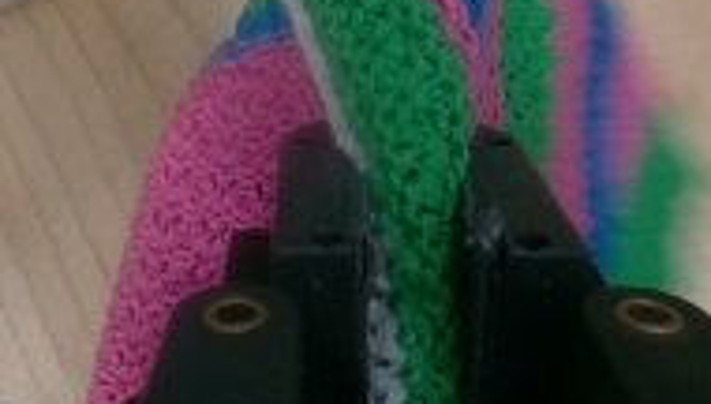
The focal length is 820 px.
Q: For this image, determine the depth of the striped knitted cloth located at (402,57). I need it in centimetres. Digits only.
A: 9.2
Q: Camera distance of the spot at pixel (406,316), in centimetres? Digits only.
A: 8.5
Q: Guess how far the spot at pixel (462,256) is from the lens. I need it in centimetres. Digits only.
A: 8.6
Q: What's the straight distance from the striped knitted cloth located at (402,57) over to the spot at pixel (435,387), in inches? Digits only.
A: 1.4
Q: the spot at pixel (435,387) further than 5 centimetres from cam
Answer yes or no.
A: yes
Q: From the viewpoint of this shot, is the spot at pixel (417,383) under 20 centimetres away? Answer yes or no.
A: yes
